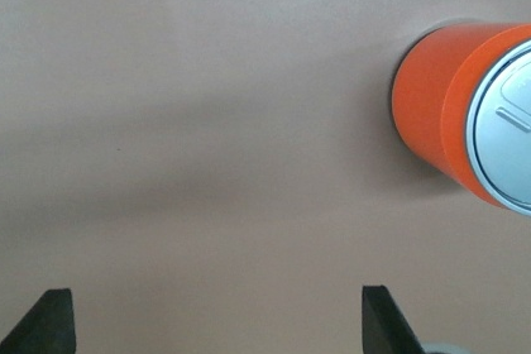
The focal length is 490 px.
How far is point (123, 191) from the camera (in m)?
0.65
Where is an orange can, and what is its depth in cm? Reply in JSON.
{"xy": [530, 113], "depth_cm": 42.2}
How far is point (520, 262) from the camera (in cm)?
66.3
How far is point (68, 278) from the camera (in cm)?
67.4
